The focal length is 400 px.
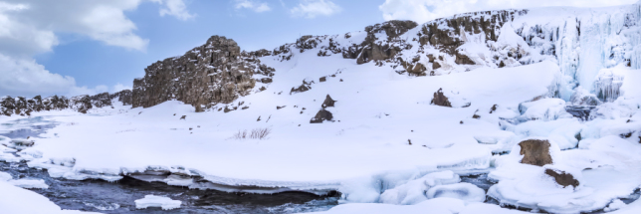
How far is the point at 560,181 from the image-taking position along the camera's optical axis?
954 cm

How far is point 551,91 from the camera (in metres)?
23.3

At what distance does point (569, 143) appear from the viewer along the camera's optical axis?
15327 millimetres

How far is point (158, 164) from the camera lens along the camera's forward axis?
13762 mm

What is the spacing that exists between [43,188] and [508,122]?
19.0 m

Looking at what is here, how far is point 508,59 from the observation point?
31.5 metres

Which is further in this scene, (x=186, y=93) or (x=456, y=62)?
(x=186, y=93)

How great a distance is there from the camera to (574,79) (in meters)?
24.3

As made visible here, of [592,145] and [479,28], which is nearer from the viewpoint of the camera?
[592,145]

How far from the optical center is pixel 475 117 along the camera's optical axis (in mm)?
20704

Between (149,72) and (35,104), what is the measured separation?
26627 millimetres

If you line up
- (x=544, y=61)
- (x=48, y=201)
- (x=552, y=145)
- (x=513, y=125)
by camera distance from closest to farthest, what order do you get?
(x=48, y=201) < (x=552, y=145) < (x=513, y=125) < (x=544, y=61)

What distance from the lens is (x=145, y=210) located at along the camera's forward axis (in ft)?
33.2

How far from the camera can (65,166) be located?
49.3 feet

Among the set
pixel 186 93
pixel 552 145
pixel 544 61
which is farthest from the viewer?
pixel 186 93

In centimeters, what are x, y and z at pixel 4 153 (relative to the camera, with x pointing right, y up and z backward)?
(-1308, -191, -1712)

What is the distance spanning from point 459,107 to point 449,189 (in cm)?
1481

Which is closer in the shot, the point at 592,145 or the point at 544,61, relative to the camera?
the point at 592,145

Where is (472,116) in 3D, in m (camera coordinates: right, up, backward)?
(8.20, -0.52, -21.08)

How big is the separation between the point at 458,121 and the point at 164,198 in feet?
48.5

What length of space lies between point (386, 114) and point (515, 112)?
284 inches

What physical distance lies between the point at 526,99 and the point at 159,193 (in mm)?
20239

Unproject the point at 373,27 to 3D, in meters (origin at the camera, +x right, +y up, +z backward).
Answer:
(6.91, 10.28, -50.40)
